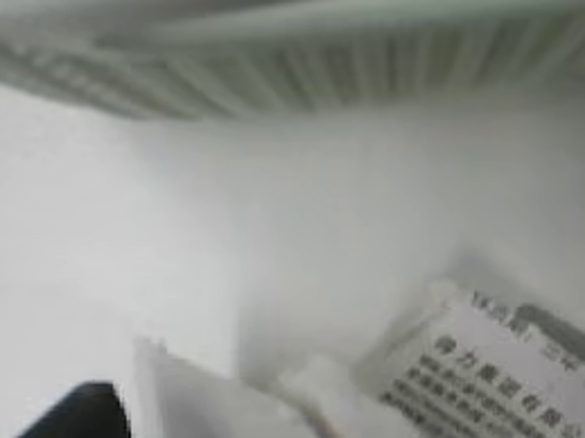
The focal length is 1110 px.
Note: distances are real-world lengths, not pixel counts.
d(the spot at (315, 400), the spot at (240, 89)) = 4.7 cm.
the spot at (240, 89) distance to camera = 13.6 cm.
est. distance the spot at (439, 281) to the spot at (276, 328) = 2.5 cm.
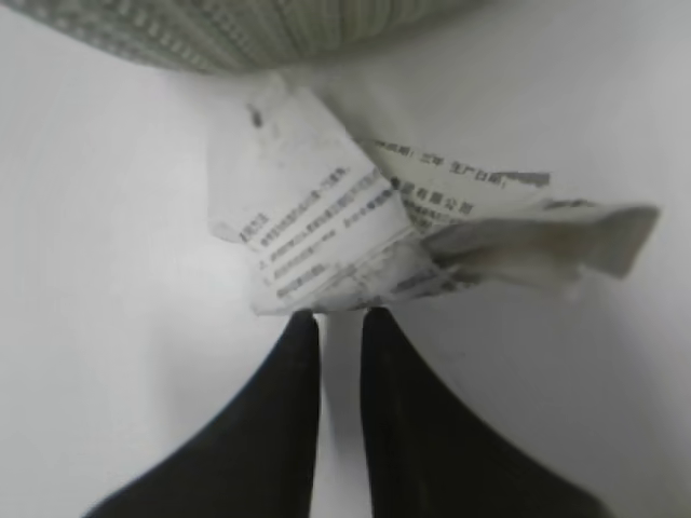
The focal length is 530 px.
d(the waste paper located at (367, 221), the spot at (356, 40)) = 4.6 cm.
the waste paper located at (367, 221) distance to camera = 11.7 cm.
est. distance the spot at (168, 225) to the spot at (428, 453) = 9.2 cm.
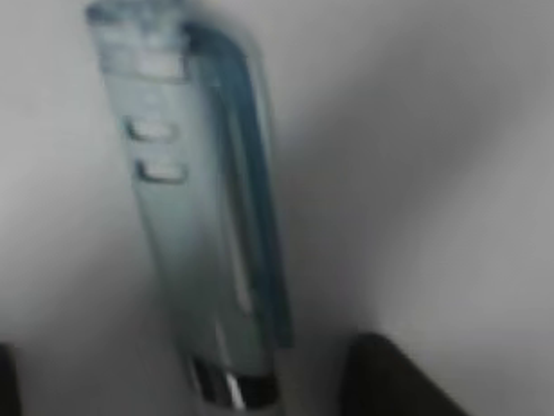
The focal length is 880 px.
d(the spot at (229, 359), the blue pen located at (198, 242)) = 1.6 cm.
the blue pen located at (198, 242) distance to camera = 9.8 cm.
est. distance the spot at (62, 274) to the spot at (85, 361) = 1.3 cm.
